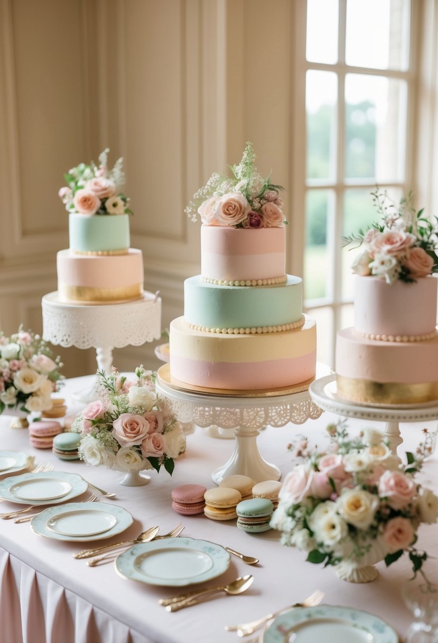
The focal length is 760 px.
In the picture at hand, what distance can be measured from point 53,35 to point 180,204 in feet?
4.24

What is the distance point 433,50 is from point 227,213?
9.69 ft

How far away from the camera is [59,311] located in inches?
122

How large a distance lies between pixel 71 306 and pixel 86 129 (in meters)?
2.00

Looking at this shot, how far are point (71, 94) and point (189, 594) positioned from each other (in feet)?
11.9

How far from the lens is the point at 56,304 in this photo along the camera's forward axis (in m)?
3.13

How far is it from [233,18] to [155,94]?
0.71 metres

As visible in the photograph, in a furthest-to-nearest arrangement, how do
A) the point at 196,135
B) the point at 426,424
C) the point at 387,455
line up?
1. the point at 196,135
2. the point at 426,424
3. the point at 387,455

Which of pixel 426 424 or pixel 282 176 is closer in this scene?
pixel 426 424

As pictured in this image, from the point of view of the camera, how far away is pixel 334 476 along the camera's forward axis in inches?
64.8

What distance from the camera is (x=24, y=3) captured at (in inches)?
168

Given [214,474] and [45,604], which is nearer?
[45,604]

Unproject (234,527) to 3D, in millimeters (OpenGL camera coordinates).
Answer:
(41, -558, -2051)

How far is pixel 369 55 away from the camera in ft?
14.8

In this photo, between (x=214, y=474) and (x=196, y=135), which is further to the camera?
(x=196, y=135)

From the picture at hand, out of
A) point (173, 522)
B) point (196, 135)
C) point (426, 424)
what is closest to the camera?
point (173, 522)

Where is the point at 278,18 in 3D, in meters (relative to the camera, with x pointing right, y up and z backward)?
(0.31, 1.59, -3.97)

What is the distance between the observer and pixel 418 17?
461 cm

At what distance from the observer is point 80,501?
223 centimetres

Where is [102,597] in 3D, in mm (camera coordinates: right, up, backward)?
(-260, -615, -1688)

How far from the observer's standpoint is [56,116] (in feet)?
15.0

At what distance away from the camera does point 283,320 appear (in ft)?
7.68

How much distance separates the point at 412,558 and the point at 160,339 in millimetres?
2905
